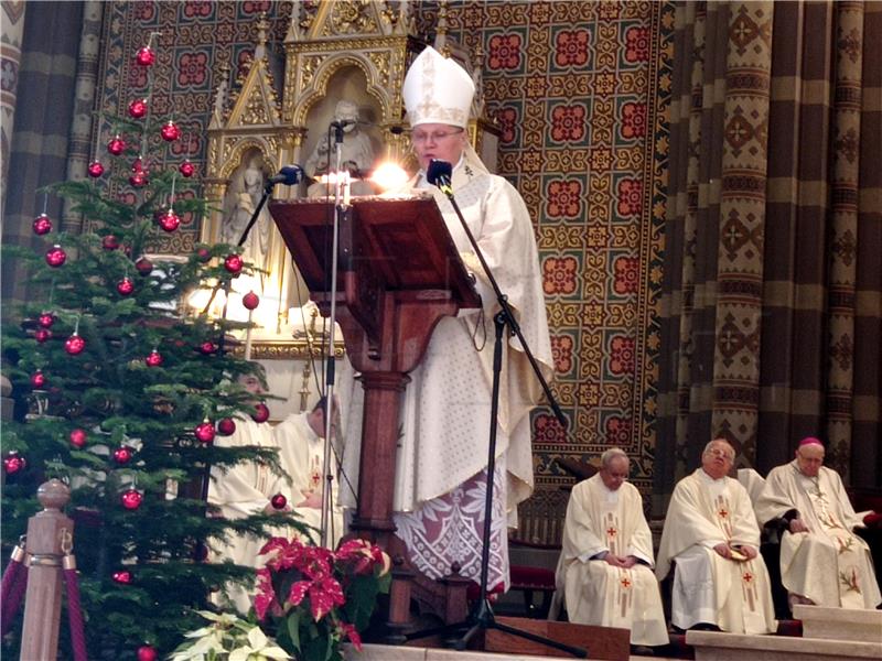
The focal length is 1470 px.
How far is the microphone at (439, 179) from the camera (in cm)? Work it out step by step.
Opposite edges: (446, 161), (446, 194)
True span parallel to the image plane ≈ 10.9 cm
Span in the image = 194 - 161 = 33 px
Distance = focal length · true span / span in the image = 1470 · 10.9 / 33 = 485.5 cm
